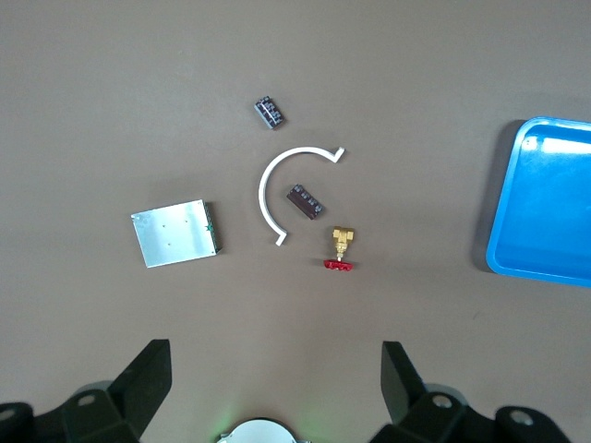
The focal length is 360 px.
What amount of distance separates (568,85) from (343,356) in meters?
0.604

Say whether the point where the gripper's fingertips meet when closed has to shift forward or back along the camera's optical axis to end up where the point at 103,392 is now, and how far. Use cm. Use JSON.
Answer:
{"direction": "back", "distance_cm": 5.6}

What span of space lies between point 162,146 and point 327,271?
0.366m

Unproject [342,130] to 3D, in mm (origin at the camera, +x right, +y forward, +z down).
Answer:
(74, 605, -160)

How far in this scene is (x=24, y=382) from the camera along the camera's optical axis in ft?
2.382

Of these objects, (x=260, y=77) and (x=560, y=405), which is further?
(x=560, y=405)

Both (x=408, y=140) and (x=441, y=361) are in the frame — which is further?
(x=441, y=361)

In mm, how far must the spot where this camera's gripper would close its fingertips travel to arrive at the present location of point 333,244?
486

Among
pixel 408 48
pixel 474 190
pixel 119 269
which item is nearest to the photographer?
pixel 408 48

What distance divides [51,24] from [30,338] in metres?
0.585

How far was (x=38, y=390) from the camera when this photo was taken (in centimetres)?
72.9

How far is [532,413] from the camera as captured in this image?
0.096 m

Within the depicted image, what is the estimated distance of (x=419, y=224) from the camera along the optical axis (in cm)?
63.0

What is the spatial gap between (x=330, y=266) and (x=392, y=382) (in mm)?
487

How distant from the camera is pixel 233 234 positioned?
0.648m

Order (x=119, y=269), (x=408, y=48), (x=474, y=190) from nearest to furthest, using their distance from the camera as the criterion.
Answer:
1. (x=408, y=48)
2. (x=474, y=190)
3. (x=119, y=269)

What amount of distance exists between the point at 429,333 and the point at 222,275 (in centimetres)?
40.3

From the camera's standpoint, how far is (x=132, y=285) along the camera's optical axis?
67.6 cm

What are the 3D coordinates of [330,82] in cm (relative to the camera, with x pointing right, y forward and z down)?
(5.2, 59.1, -23.7)

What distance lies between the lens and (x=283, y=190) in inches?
24.75

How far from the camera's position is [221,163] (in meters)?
0.625

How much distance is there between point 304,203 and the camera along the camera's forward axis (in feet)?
1.990

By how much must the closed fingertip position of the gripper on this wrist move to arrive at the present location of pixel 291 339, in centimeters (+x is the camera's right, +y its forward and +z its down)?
(-0.3, 51.8, 15.5)

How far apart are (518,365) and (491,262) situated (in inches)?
9.19

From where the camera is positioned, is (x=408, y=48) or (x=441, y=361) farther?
(x=441, y=361)

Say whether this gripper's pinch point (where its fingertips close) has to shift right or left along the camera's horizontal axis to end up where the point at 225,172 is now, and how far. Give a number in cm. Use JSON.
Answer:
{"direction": "left", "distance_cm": 11.7}

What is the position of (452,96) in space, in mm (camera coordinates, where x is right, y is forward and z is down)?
(255, 586, -213)
